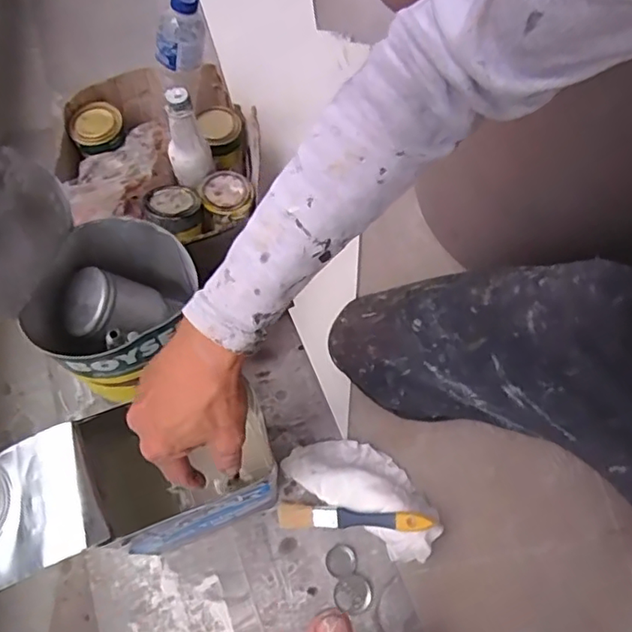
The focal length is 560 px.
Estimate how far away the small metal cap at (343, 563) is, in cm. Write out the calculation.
Opposite edges: (339, 543), (339, 579)
Physical span parallel to the image plane ≈ 4.0 cm
Apparent span = 579 − 543 = 36 px
Depth = focal length × physical span / apparent span = 560 × 4.0 / 36 = 62.2 cm
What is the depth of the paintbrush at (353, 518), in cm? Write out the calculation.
Opposite edges: (277, 512), (435, 525)
Physical span parallel to the image plane ≈ 17.9 cm
Apparent span = √((435 − 277)² + (525 − 512)²) = 159 px
Depth = focal length × physical span / apparent span = 560 × 17.9 / 159 = 63.0 cm
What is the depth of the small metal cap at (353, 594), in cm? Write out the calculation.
Opposite edges: (353, 573), (353, 615)
Physical span parallel to the image plane ≈ 4.7 cm
Apparent span = 615 − 573 = 42 px
Depth = focal length × physical span / apparent span = 560 × 4.7 / 42 = 62.7 cm
